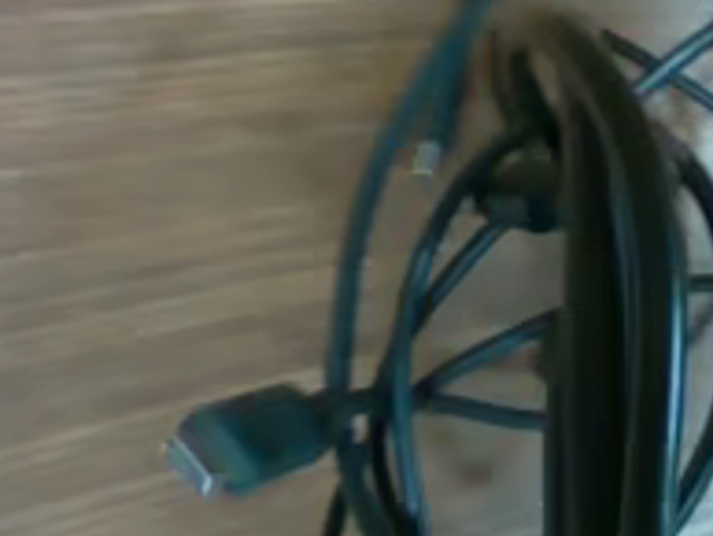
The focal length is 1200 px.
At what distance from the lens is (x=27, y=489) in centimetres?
23.3

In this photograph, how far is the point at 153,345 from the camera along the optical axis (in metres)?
0.241

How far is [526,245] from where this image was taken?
272 millimetres

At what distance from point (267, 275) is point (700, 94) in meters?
0.118

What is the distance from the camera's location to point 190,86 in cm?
24.3

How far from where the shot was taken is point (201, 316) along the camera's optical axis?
245 millimetres

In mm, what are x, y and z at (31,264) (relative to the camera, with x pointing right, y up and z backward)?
(-57, 0, -232)

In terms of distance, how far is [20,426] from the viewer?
0.762 ft

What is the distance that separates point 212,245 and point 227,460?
4.2 centimetres

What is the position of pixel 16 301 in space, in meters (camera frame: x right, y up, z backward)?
(-0.059, -0.007, -0.232)

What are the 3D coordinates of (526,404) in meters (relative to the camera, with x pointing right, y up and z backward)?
(0.039, -0.031, -0.273)

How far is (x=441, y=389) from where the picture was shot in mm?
264

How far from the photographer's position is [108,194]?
0.238 m

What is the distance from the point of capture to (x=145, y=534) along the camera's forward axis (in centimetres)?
24.1
